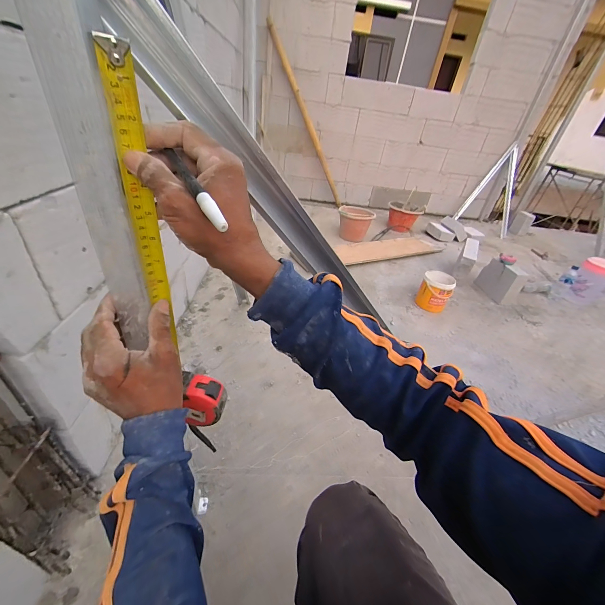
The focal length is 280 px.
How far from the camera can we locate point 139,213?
0.263 metres

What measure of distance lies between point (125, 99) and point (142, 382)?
23.8 centimetres

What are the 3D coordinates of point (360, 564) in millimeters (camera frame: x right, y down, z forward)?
(59, 269, 290)

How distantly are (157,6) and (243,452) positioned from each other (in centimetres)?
85.3

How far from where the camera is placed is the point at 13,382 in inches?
17.92

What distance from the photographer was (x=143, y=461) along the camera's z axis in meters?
0.251

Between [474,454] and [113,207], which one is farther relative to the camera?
[113,207]

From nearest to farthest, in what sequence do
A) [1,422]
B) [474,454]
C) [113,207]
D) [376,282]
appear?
[474,454], [113,207], [1,422], [376,282]

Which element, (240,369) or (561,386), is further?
(561,386)

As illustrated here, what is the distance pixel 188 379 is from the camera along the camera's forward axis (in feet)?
1.311

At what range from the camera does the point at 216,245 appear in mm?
221

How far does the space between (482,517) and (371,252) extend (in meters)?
2.174

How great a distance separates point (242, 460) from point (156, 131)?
2.553 ft

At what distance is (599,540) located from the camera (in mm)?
154

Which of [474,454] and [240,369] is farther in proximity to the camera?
[240,369]

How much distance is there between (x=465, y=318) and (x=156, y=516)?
1.642 m

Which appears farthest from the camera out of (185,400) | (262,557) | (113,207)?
(262,557)

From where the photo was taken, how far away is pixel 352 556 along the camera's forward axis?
292 millimetres

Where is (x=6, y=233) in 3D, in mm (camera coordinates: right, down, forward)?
(-419, -97, 399)

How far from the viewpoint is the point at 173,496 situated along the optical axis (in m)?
0.258

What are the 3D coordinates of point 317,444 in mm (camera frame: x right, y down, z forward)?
(43, 412, 816)

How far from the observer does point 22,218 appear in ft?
1.376

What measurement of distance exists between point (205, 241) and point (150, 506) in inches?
9.39
